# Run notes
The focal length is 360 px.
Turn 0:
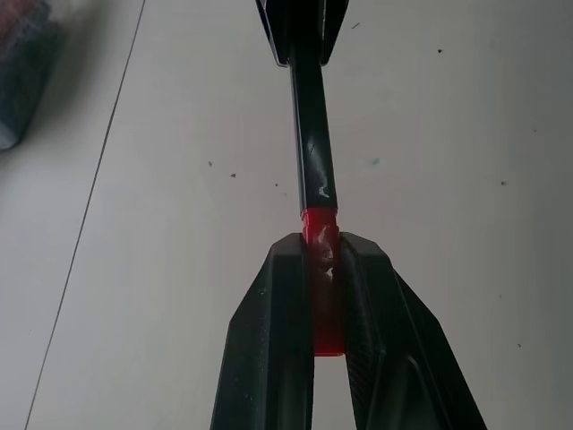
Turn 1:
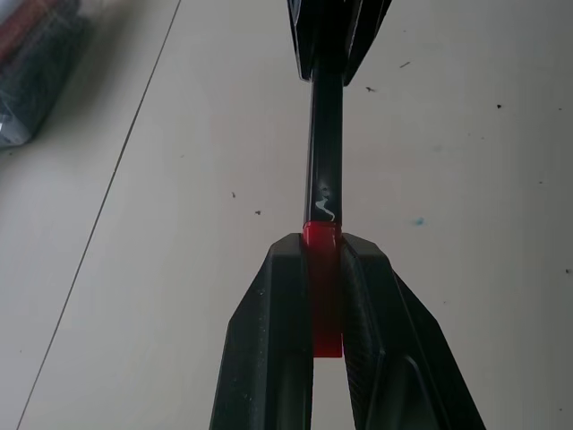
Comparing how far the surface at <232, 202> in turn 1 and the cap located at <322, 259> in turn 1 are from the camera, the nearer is the cap located at <322, 259> in turn 1.
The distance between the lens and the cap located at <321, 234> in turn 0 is 3.6 in.
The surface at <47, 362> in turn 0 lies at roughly 7.6 in from the camera.
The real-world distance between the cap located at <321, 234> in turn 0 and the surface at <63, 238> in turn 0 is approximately 8.1 in.
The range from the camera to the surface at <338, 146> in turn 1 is 4.1 in.
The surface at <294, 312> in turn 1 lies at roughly 2.5 in from the camera.
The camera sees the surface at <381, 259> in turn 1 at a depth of 3.0 in.
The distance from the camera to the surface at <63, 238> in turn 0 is 9.0 in.
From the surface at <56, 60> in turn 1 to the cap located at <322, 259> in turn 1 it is 12.7 in.
